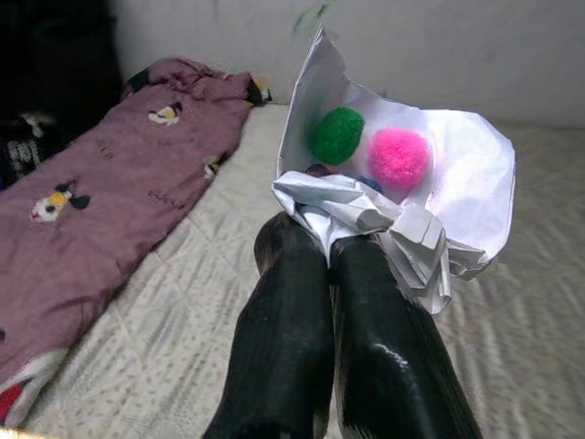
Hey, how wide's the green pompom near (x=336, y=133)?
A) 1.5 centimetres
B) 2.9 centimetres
A
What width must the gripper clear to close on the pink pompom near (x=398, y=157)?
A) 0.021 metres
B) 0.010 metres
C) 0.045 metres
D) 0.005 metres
A
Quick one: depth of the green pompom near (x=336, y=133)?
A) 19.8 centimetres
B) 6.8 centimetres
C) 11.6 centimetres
C
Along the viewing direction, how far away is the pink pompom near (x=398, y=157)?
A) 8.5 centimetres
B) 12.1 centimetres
B
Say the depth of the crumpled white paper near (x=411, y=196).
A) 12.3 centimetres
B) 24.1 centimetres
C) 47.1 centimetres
A
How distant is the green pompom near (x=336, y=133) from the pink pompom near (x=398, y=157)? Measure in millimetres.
23 millimetres.
